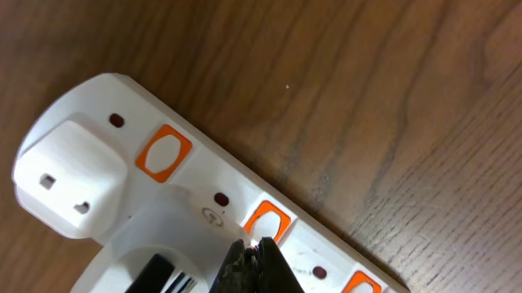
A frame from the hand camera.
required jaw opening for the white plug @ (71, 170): 4 cm
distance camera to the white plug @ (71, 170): 12 cm
